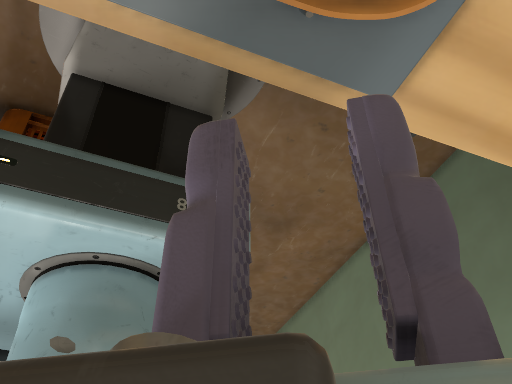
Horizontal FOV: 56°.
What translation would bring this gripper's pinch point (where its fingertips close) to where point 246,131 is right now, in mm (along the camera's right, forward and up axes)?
(-25, 1279, 163)

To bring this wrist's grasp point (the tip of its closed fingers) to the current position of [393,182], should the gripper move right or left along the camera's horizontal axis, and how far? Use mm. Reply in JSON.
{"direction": "right", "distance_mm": 28}

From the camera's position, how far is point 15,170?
0.395m

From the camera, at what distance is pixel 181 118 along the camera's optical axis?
3.191 ft

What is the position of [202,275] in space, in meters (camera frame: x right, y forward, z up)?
(-0.009, 0.084, -0.014)

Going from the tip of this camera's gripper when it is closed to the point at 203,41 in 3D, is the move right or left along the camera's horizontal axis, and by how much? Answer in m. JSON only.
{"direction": "left", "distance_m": 0.029}

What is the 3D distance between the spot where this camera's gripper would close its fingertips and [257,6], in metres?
0.169

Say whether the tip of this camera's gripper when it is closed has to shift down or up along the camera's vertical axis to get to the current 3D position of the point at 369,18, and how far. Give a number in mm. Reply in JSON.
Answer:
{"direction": "up", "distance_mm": 73}

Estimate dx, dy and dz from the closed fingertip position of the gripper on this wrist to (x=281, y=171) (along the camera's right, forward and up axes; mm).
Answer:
(83, 1404, 52)

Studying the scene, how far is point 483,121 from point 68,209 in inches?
12.80

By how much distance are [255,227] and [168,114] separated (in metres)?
0.838

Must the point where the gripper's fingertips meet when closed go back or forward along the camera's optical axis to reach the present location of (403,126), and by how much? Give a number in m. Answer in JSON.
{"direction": "back", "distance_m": 0.019}

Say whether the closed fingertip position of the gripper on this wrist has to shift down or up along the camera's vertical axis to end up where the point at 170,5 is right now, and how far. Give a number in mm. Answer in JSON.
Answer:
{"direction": "up", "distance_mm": 88}

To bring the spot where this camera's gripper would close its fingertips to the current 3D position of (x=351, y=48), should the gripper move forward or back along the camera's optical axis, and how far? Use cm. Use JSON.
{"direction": "forward", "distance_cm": 16.4}

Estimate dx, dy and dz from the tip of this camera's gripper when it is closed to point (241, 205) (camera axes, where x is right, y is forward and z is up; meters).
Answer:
(0.000, -0.018, -0.015)

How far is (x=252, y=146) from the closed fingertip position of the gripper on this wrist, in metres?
1.329

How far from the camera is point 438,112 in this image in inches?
13.23

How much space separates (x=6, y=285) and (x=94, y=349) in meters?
0.146

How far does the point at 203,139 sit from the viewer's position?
0.109m

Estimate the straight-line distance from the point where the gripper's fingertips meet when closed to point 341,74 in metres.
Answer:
0.195
